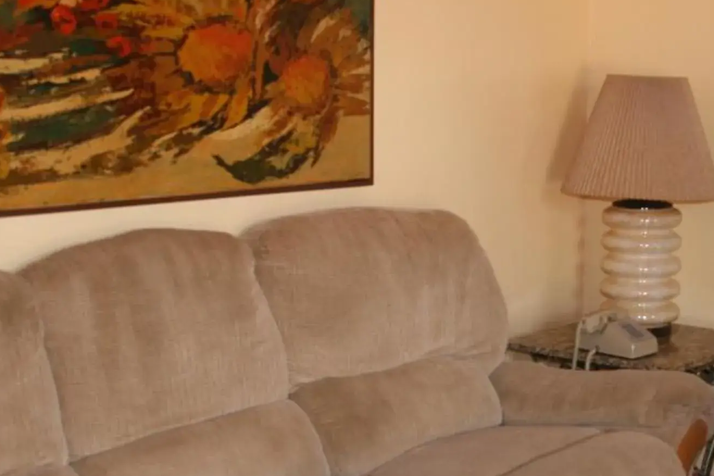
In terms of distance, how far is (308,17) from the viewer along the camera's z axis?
381 cm

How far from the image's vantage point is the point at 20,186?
3169 millimetres

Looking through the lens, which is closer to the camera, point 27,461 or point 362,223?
point 27,461

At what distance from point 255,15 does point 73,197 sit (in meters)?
0.73

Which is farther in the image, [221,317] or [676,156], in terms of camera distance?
[676,156]

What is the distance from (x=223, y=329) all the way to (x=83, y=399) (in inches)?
16.1

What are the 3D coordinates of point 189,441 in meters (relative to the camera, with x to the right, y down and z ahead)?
(-0.37, 0.45, 3.15)

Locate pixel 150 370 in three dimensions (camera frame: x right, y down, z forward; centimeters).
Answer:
(-45, 29, 312)

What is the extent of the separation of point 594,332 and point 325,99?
1.12 metres

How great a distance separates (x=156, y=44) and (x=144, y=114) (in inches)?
6.7

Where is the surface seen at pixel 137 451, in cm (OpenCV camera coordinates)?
(-47, 46, 306)

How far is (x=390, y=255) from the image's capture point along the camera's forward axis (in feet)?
12.3

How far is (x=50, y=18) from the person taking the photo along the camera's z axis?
10.5ft

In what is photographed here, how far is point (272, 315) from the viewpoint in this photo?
3.46 metres

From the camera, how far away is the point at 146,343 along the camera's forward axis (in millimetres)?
3128

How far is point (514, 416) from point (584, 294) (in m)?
1.30

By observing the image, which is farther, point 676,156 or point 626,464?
point 676,156

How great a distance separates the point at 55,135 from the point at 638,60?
92.2 inches

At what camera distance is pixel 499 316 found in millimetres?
4020

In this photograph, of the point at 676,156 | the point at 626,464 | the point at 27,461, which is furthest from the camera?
the point at 676,156

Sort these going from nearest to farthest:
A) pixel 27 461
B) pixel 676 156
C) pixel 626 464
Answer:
pixel 27 461 → pixel 626 464 → pixel 676 156

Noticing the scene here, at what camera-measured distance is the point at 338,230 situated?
368cm

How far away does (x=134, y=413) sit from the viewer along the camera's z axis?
308 centimetres
